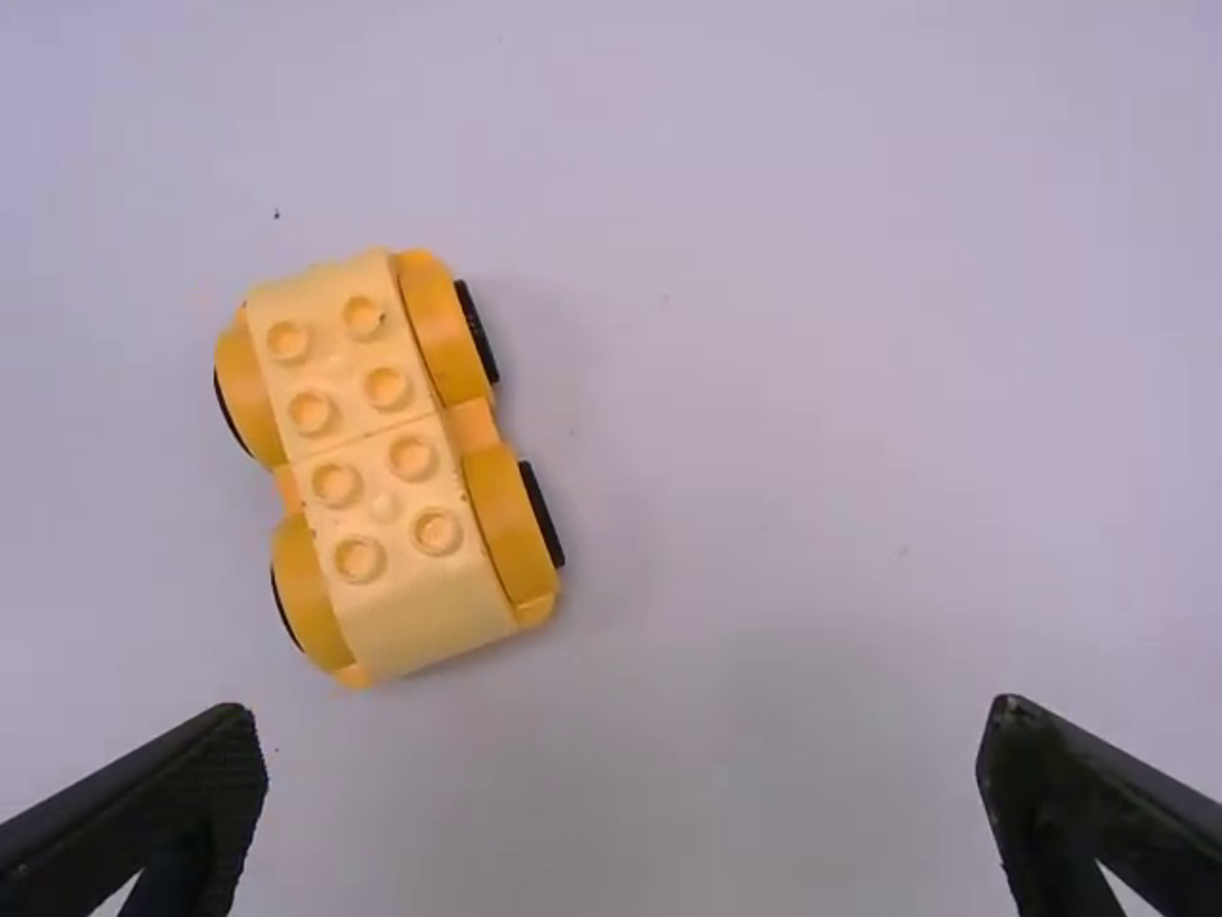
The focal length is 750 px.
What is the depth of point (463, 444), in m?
0.168
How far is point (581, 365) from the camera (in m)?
0.198
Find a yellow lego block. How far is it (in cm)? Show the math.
Location: (417, 553)
Endpoints: (310, 270), (447, 655)
Size in pixels = sqrt((447 - 310)^2 + (655 - 270)^2) = 409 px
Physical size ≈ 8.7 cm
Distance = focal length * physical size / size in pixels = 750 * 8.7 / 409 = 16.0 cm
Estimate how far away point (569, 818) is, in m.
0.176
